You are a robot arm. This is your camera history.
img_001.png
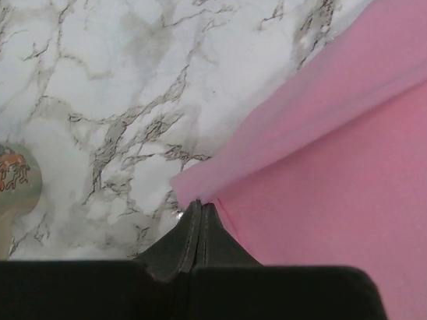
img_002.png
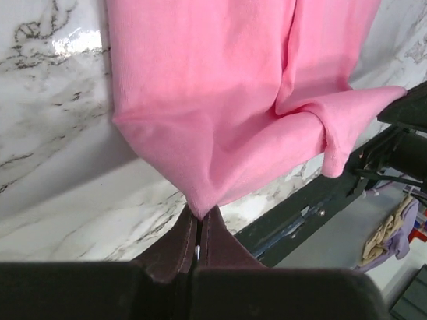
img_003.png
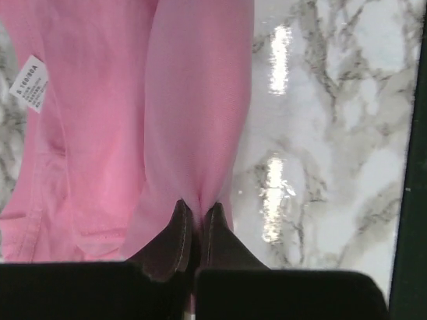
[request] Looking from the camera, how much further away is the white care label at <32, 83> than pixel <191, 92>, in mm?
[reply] It's 80 mm deeper.
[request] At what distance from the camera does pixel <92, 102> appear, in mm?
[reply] The camera is 208 mm from pixel <92, 102>.
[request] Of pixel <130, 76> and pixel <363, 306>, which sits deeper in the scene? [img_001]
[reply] Pixel <130, 76> is further.
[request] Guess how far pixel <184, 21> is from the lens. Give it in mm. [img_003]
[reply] That's 135 mm.
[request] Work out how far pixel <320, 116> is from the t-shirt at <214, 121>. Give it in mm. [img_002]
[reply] Looks like 65 mm.
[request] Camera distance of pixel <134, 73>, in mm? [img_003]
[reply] Roughly 205 mm.
